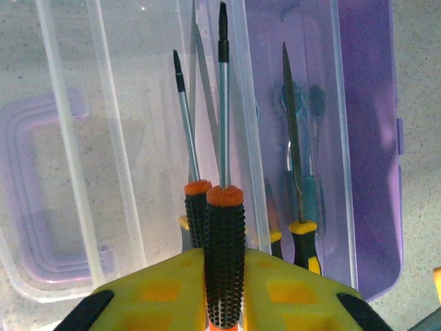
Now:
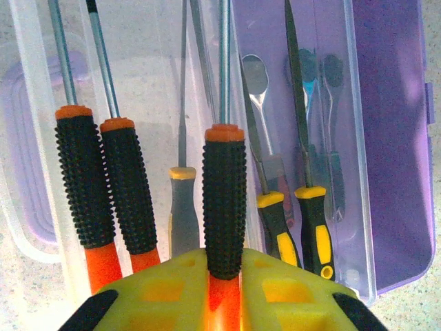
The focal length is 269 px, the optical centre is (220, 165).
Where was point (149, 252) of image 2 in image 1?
moved
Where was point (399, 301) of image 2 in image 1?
hidden
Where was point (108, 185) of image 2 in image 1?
moved
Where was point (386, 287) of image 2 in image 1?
hidden
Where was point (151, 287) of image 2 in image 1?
on the gripper
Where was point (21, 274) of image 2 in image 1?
out of view
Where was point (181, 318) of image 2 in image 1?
on the gripper
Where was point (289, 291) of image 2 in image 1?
on the gripper
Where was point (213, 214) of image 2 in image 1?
moved
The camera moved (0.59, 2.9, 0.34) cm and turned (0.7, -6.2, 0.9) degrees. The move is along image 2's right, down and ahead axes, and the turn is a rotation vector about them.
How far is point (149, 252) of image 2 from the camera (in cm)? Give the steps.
In image 1: it moved, so can't triangulate
Depth ≈ 9.4 cm
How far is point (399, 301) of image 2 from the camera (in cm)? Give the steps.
In image 1: hidden, so can't triangulate
Depth ≈ 29.9 cm
